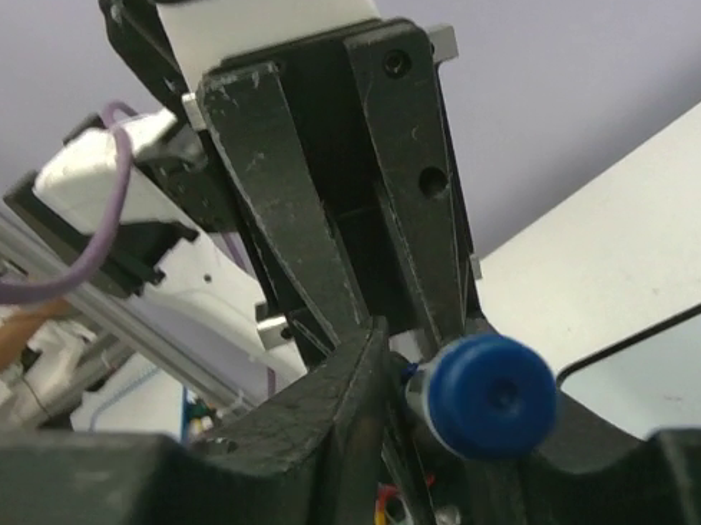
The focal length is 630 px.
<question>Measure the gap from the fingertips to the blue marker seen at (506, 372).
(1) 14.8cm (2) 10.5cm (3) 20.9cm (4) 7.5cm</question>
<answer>4</answer>
